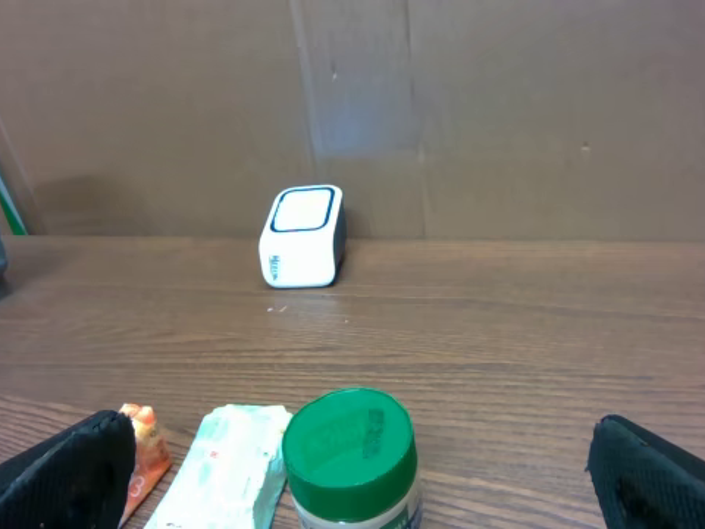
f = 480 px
Operator: What offset, measured in the gripper's frame, separates the fingertips from the green-lidded jar at [350, 450]?
Robot: 1cm left, 10cm down, 10cm forward.
